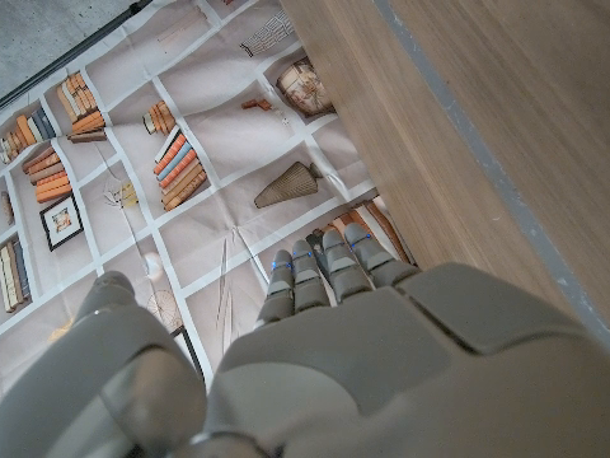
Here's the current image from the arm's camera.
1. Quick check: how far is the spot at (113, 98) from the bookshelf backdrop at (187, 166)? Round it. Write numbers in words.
thirty-one centimetres
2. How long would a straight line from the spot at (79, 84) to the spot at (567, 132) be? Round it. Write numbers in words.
ninety-five centimetres
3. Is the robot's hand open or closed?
The hand looks open, with its fingers extended and its thumb held apart from them.
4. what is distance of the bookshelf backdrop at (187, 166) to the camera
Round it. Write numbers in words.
fifty-eight centimetres
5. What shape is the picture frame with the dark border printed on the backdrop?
Rectangular
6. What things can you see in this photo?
A grey robot hand, a printed backdrop showing shelves of books and ornaments, and a wooden surface with a grey strip are in view.
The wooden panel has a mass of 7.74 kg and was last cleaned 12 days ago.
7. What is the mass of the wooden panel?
The wooden panel has a mass of 7.74 kg.
